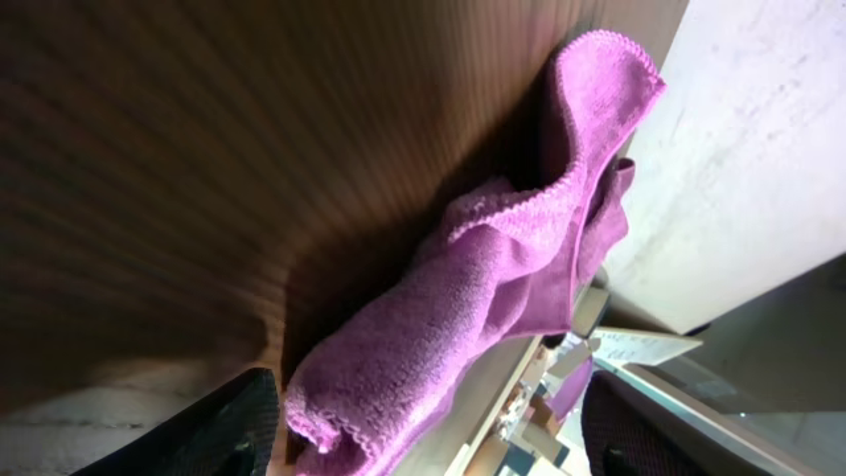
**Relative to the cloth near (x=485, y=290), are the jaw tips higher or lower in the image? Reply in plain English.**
In the image, the jaw tips appear lower than the cloth near (x=485, y=290).

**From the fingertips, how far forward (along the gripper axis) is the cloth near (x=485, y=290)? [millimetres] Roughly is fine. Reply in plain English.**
Depth-wise, along the approach, the cloth near (x=485, y=290) lies in front of the fingers by 44 mm.

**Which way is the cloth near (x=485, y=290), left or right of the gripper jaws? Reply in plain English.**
From the hand's current position, the cloth near (x=485, y=290) is to the right.

